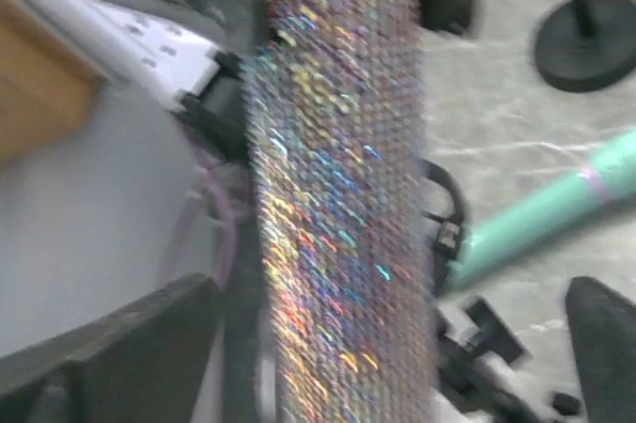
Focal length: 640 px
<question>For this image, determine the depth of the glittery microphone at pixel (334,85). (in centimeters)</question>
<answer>11.9</answer>
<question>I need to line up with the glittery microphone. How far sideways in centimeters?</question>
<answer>0.9 left</answer>
